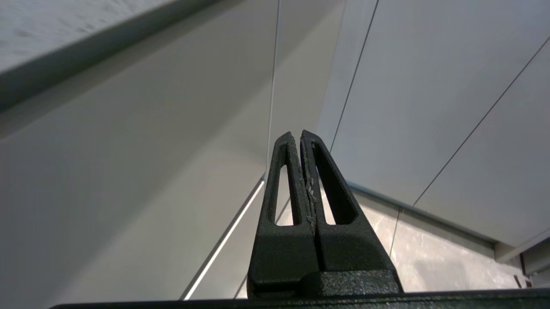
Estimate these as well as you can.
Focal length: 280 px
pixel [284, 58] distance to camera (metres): 0.40
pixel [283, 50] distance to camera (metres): 0.40
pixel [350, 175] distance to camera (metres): 0.97
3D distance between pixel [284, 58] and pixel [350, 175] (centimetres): 66
